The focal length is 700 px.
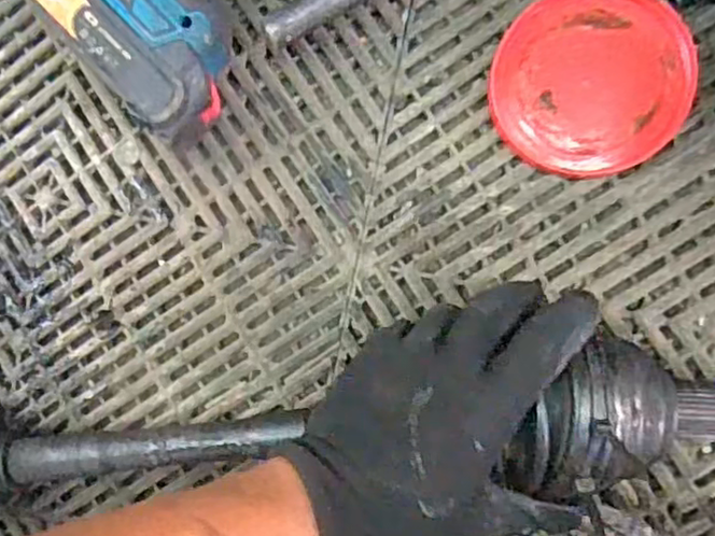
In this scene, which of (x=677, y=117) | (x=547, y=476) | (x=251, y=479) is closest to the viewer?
(x=251, y=479)

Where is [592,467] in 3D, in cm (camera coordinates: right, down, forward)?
(10.4, 9.0, 32.9)

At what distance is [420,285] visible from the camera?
1.381 ft

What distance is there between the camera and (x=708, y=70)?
16.43 inches

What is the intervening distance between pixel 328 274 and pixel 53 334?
17.9cm

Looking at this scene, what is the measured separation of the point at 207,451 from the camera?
0.37 meters

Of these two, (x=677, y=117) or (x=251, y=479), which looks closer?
(x=251, y=479)

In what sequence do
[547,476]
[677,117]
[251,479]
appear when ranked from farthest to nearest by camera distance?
[677,117] → [547,476] → [251,479]

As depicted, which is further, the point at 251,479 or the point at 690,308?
the point at 690,308

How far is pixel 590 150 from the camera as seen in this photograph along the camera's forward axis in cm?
41.2

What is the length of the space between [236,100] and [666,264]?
0.859 feet

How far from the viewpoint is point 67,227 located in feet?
1.39

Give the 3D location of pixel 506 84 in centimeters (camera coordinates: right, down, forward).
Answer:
(8.1, -10.1, 41.2)

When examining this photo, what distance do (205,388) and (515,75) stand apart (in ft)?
0.84

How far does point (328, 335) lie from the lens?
0.42m

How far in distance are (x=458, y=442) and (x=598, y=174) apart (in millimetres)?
183

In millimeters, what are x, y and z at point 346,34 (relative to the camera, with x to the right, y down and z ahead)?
(-9, -136, 423)

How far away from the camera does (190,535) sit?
266 millimetres

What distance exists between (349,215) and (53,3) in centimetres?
19.7

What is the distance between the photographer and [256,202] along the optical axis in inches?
16.69

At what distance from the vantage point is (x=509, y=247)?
1.389 feet

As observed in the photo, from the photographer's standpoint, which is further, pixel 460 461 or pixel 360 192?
pixel 360 192
